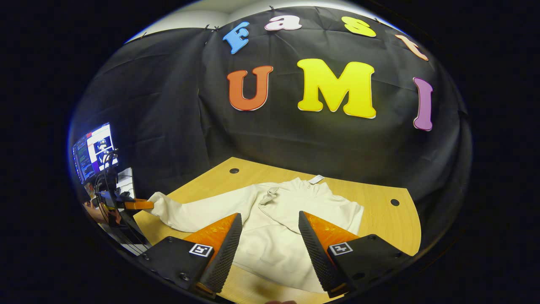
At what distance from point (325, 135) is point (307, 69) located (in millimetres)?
363

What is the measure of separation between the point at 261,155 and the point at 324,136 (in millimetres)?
376

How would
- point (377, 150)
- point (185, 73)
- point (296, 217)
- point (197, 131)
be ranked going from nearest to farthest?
point (296, 217), point (377, 150), point (185, 73), point (197, 131)

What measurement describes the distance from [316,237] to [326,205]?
408mm

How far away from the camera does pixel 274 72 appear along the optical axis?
56.0 cm

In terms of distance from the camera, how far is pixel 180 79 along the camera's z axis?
1.899 ft

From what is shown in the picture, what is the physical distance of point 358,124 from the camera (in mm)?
478

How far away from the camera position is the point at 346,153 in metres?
0.55

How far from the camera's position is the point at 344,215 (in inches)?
14.21

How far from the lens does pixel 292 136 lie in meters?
0.66

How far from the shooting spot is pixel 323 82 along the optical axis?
47.7 centimetres

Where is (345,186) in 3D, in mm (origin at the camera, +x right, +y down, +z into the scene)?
(356, 167, 554)

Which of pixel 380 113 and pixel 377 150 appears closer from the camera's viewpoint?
pixel 380 113

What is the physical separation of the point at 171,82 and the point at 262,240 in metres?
1.06

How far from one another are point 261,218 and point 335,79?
680mm

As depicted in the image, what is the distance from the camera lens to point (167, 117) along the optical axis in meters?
0.68

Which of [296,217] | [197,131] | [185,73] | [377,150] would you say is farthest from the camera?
[197,131]

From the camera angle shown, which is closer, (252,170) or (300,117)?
(300,117)

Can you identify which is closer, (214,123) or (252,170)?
(252,170)

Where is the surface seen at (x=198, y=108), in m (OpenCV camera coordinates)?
(-0.490, -0.362, 0.782)

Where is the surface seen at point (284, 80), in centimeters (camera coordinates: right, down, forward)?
(7.1, -40.8, 55.8)

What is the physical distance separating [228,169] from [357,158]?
26.78 inches

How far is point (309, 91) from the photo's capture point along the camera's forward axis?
0.53 meters
